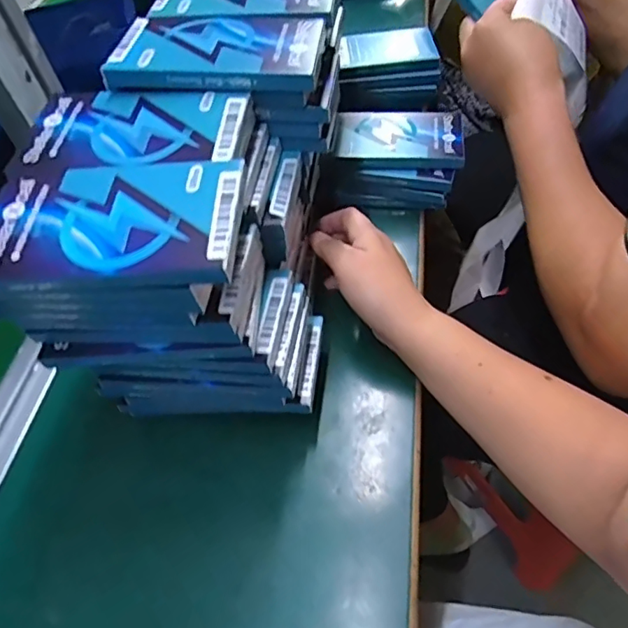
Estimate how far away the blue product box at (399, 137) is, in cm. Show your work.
Opposite edges: (335, 140), (463, 141)
Actual span ≈ 12.5 cm
Apparent span = √((463 - 335)² + (141 - 140)²) = 128 px
Focal length ≈ 530 px
Depth = focal length · actual span / apparent span = 530 · 12.5 / 128 = 51.8 cm
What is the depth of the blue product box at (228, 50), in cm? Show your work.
Opposite edges: (114, 50), (322, 55)
Actual span ≈ 13.8 cm
Apparent span = √((322 - 114)² + (55 - 50)²) = 208 px
Depth = focal length · actual span / apparent span = 530 · 13.8 / 208 = 35.2 cm
